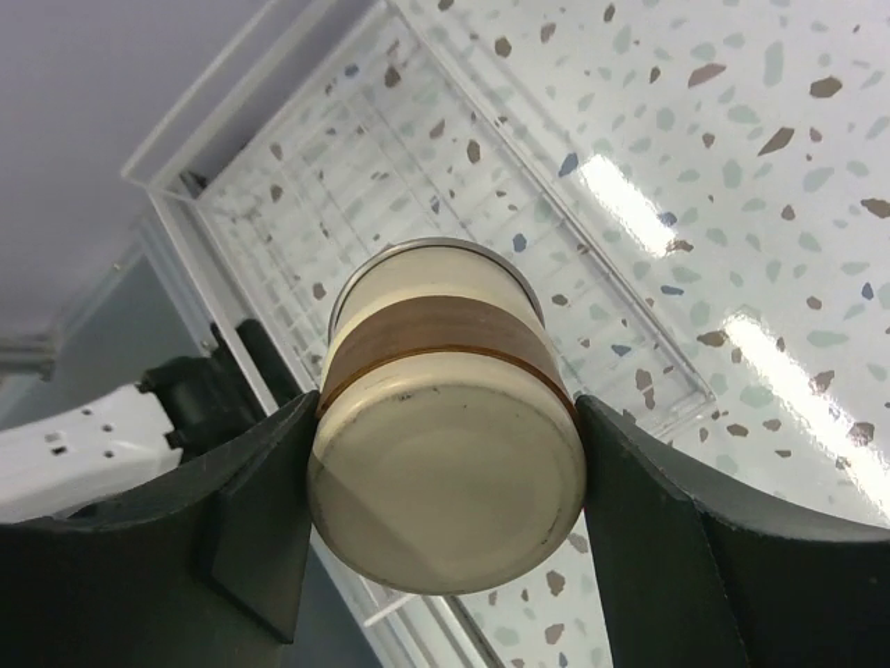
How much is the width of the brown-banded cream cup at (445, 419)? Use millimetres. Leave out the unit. 58
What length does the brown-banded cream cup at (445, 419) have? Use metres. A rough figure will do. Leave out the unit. 0.10
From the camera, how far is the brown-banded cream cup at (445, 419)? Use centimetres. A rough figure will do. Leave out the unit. 11
